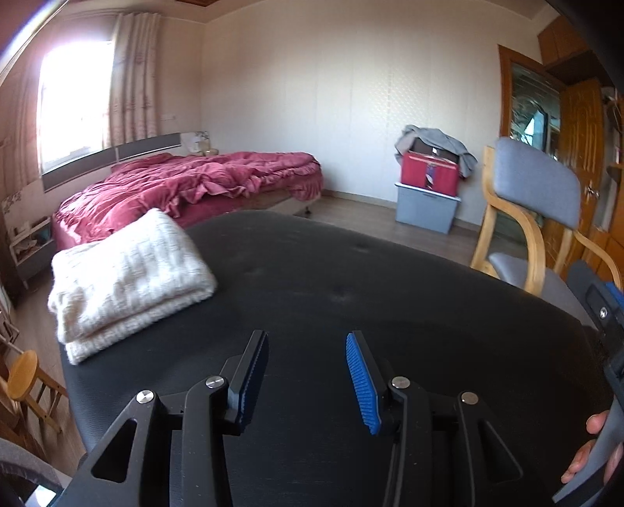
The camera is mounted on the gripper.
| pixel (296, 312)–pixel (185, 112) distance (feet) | 11.3 |
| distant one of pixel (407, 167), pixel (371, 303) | pixel (407, 167) |
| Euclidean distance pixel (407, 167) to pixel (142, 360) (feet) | 6.7 |
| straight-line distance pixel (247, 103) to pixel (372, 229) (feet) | 7.2 |
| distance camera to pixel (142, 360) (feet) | 0.6 |
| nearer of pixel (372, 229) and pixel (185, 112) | pixel (372, 229) |
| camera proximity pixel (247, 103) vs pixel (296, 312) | pixel (296, 312) |
